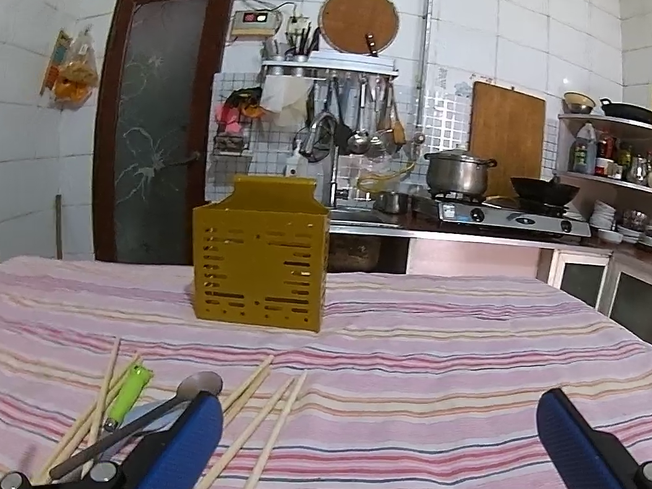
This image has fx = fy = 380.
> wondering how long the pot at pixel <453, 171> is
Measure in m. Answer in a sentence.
At full length, the pot at pixel <453, 171> measures close to 0.23 m.
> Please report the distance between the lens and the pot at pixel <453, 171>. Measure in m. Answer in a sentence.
The distance from the camera to the pot at pixel <453, 171> comes out to 1.37 m.
